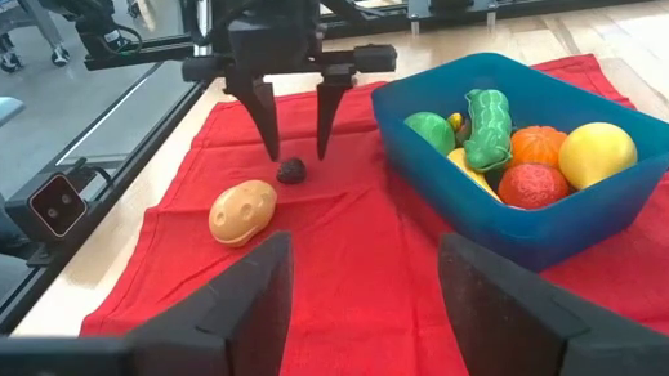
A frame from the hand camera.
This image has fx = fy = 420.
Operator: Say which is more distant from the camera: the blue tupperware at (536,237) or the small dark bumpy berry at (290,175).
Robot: small dark bumpy berry
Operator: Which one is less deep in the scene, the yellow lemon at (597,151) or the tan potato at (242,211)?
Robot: yellow lemon
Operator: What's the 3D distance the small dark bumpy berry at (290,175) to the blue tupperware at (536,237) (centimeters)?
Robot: 21
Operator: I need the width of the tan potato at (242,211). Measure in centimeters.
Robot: 4
